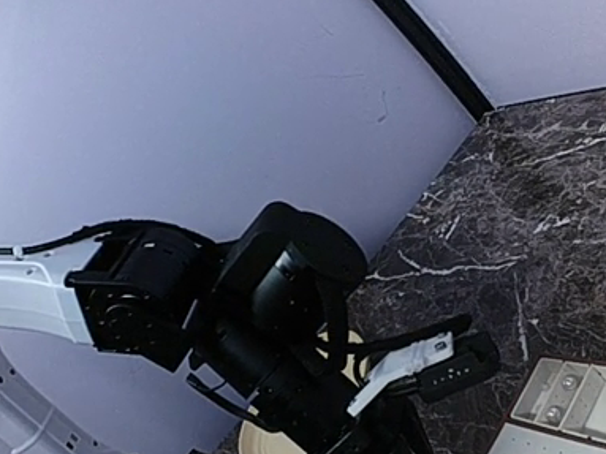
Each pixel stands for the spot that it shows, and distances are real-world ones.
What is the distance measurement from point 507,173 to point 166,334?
50.5 cm

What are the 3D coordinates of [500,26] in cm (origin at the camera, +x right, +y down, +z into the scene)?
(28.0, -28.8, 70.4)

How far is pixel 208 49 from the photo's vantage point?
73.1 cm

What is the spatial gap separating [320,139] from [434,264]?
270 millimetres

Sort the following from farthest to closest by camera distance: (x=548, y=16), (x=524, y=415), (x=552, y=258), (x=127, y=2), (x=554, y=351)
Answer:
(x=127, y=2), (x=548, y=16), (x=552, y=258), (x=554, y=351), (x=524, y=415)

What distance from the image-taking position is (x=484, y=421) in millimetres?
406

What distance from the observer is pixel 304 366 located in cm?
32.4

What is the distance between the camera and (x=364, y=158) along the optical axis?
822 millimetres

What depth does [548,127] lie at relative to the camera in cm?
65.4

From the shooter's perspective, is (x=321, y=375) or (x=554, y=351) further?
(x=554, y=351)

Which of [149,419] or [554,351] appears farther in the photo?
[149,419]

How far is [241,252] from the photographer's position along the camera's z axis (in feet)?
0.995

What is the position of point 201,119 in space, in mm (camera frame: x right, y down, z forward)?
(-140, -149, 732)

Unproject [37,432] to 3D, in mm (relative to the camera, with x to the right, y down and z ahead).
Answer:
(-244, 186, 431)

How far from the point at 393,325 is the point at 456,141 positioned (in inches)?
16.08

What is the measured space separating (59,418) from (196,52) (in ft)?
1.667

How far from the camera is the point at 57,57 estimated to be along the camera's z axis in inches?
25.82

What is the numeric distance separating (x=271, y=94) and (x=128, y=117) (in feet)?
0.676

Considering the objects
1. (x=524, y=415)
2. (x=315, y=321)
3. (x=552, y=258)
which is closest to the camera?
(x=315, y=321)

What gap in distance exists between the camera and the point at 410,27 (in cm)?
82.6

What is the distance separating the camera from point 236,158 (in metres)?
0.751

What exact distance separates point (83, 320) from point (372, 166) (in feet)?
1.916
